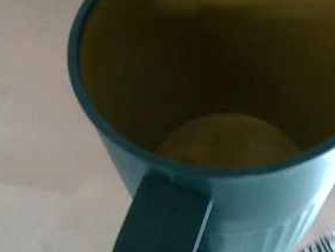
Question: Please tell me whether the cup near 234,76 or the surface at 101,204 is farther from the camera. Tell me briefly.
Answer: Farther: the surface at 101,204

Question: Distance of the surface at 311,31 from the lens, in metres? Tell me briefly.
Answer: About 0.149 m.

Question: I want to know how far the surface at 311,111 is from the camera. In metres, please. Tell me briefly.
Answer: I'd estimate 0.172 m.

